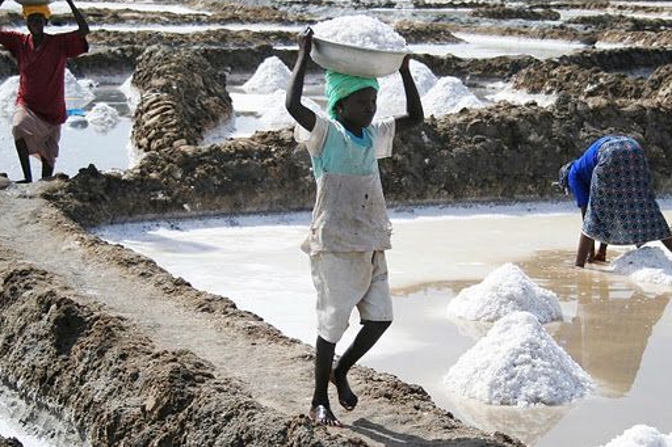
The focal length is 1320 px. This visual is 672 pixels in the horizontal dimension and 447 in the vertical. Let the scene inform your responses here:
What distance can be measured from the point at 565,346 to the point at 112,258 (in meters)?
2.38

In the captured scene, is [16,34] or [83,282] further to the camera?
[16,34]

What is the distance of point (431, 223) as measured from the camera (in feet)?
31.3

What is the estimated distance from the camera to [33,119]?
8682 mm

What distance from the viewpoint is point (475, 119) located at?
1106cm

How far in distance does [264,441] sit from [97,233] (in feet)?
14.9

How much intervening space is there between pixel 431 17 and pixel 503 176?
2194 cm

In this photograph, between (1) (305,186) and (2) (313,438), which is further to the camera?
(1) (305,186)

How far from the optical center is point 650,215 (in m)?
8.01

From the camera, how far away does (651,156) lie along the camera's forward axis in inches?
440

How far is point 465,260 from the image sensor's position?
27.3ft

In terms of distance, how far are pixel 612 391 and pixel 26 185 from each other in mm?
4462

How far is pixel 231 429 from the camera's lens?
4.59m

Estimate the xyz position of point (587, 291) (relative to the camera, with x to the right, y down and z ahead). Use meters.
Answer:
(1.46, 0.40, 7.65)

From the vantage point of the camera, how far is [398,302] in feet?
24.1

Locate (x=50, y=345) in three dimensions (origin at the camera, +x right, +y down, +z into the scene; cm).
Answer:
(-125, 53, 580)

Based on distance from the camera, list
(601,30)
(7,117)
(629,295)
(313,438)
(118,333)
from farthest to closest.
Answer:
(601,30) > (7,117) > (629,295) > (118,333) > (313,438)

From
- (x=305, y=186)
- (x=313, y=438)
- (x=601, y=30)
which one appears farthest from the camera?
(x=601, y=30)

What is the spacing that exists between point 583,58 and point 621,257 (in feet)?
42.3

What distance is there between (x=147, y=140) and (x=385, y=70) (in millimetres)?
7315

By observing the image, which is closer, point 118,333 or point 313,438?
point 313,438

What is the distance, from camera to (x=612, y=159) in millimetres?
7906

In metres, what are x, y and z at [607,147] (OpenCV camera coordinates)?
(1.63, -0.46, 7.92)
